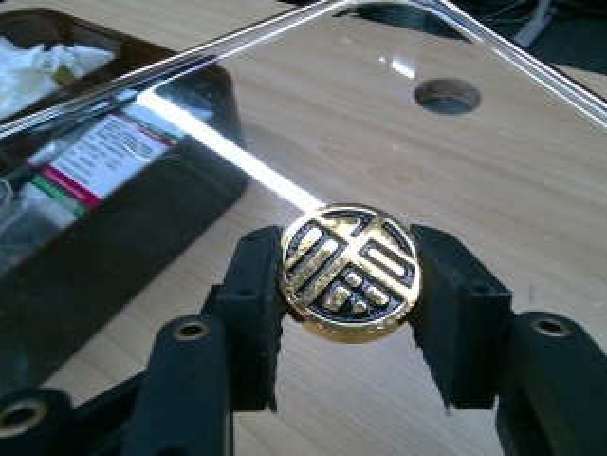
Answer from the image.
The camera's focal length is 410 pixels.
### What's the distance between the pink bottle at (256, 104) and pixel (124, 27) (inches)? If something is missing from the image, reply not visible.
not visible

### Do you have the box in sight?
yes

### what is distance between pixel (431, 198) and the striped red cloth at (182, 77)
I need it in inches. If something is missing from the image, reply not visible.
not visible

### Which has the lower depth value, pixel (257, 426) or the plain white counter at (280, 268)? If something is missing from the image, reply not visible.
not visible

